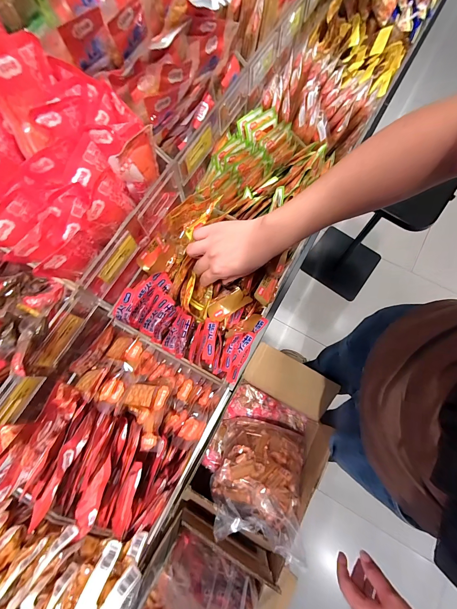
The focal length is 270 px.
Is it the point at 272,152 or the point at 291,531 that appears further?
the point at 291,531

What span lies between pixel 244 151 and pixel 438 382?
1.600 ft

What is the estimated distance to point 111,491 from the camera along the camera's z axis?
0.416m

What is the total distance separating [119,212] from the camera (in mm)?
356

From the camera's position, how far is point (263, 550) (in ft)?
2.491

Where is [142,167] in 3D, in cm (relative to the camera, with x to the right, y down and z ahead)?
(-11.7, -18.6, 36.5)

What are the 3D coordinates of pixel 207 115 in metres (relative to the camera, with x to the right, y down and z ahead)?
(-0.035, -0.308, 0.440)

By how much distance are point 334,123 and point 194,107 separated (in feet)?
1.082

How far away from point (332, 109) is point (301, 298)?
0.976 meters

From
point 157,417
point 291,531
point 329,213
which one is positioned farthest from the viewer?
point 291,531

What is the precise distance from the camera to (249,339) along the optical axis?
467 millimetres

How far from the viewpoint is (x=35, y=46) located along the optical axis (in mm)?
307

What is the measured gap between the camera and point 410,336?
39.4 cm

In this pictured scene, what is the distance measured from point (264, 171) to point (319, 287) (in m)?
0.994

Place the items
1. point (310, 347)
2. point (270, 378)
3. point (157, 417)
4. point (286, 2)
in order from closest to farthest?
1. point (157, 417)
2. point (286, 2)
3. point (270, 378)
4. point (310, 347)

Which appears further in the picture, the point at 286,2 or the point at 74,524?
the point at 286,2

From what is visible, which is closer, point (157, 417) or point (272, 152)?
point (157, 417)

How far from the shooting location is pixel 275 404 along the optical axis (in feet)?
3.069

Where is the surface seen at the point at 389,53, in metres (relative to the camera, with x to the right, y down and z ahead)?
(0.398, -0.620, 0.666)

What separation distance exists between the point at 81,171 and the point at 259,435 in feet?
2.535

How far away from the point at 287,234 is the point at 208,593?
2.969 ft

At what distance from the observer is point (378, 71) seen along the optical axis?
2.150 ft

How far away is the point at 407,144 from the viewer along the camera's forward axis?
298mm
